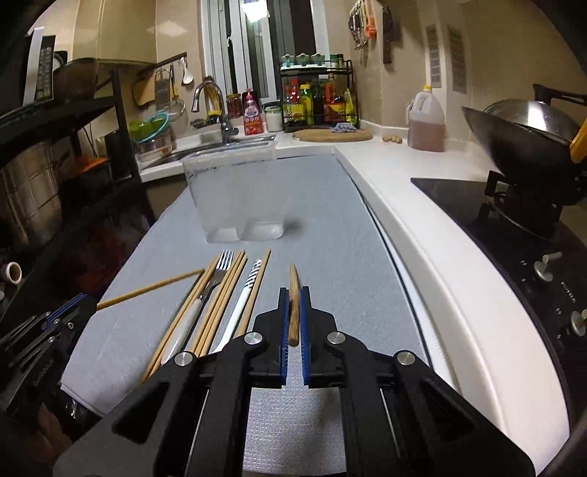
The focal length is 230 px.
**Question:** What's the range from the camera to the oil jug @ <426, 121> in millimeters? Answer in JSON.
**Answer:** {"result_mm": 606}

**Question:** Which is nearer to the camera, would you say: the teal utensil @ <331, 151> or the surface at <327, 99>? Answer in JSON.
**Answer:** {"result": null}

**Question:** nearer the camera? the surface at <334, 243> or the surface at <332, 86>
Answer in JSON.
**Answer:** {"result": "surface at <334, 243>"}

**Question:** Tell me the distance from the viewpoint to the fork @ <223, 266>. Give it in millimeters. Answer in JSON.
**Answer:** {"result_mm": 327}

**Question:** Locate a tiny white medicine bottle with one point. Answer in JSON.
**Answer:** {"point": null}

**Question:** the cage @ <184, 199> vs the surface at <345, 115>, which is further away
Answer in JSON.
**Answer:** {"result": null}

